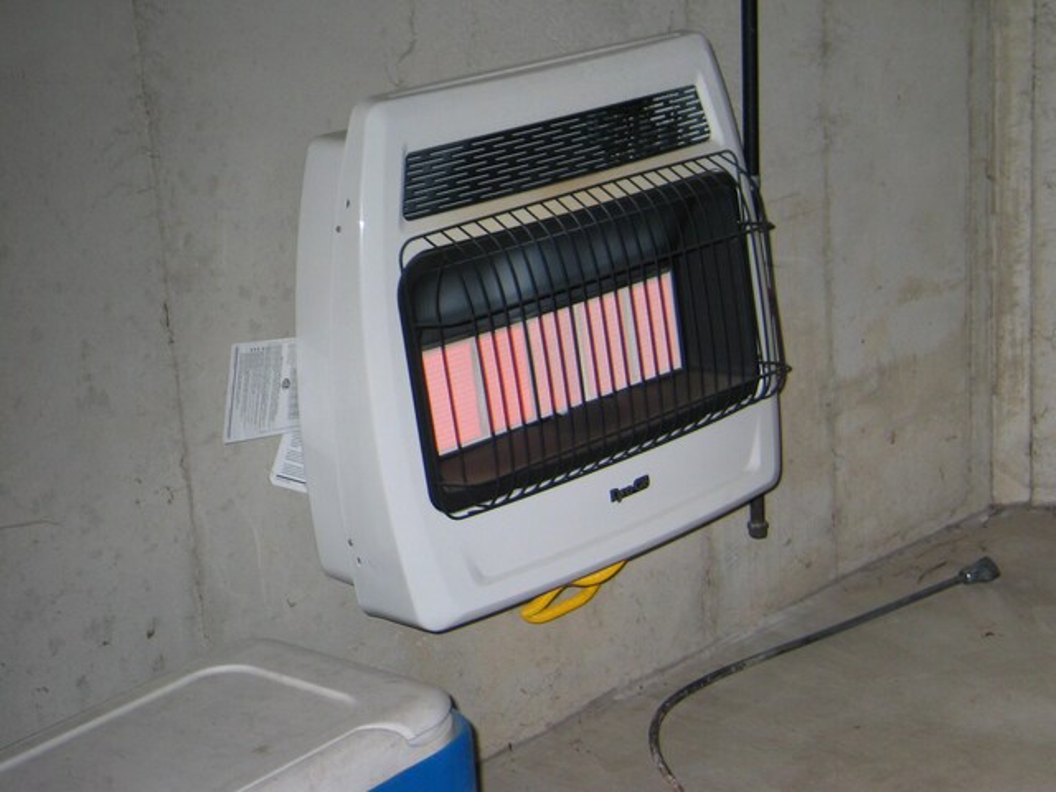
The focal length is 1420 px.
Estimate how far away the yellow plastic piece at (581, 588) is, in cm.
202.1
